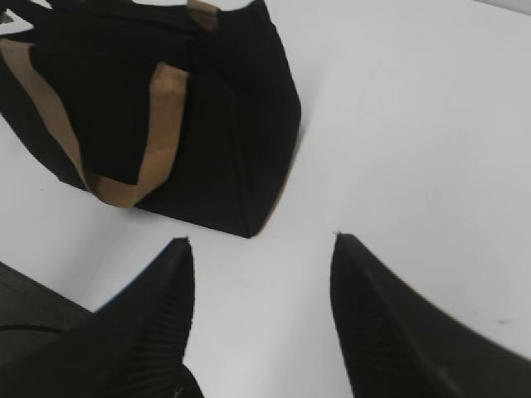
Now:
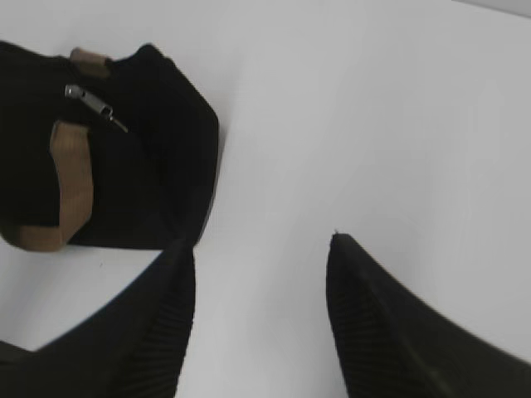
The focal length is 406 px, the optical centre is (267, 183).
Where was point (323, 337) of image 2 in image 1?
hidden
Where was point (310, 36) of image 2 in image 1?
[398, 50]
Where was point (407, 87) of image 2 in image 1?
[497, 103]
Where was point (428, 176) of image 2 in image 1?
[519, 189]
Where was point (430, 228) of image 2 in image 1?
[520, 242]
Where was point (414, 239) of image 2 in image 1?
[503, 251]
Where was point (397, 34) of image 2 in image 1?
[486, 54]
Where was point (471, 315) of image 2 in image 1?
out of view
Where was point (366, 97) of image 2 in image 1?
[453, 108]
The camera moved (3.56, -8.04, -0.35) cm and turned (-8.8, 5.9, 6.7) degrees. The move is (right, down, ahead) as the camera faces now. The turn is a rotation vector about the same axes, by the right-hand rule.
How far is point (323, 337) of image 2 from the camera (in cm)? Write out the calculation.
In image 1: hidden, so can't triangulate
Depth ≈ 40.1 cm
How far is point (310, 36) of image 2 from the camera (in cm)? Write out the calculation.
In image 1: (398, 50)
Lens distortion: small
Without the rotation = (398, 50) rotated by (8.8, -5.9, -6.7) degrees = (340, -32)
Disparity in y = -32 − 36 = -68 px
Pixels from centre = -32 − 183 = -215 px
Depth = (focal length × move down − pixels from centre × move ahead) ÷ disparity = (406 × (-8.04) − (-215) × (-0.35)) ÷ (-68) = (-3264.24 − 75.25) ÷ (-68) = -3339.49 ÷ (-68) = 49.1 cm
